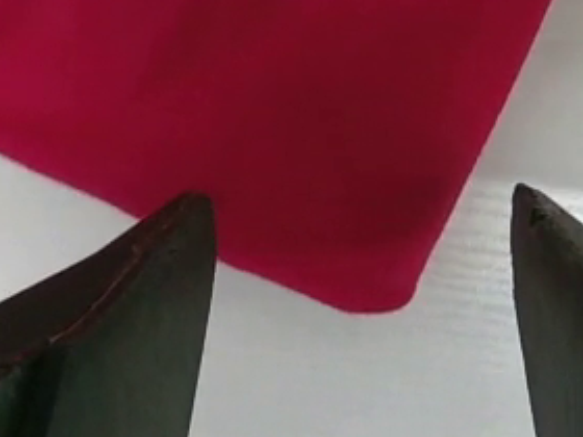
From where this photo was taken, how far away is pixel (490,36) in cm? 15.2 cm
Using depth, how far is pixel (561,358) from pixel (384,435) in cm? 9.8 cm
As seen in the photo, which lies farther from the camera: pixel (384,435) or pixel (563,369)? Pixel (384,435)
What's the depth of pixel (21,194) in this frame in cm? 20.0 cm
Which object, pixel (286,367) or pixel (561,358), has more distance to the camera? Pixel (286,367)
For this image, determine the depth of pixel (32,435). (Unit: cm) 7.4 cm
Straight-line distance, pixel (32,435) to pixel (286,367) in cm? 13.0 cm
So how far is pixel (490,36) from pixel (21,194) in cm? 11.7 cm
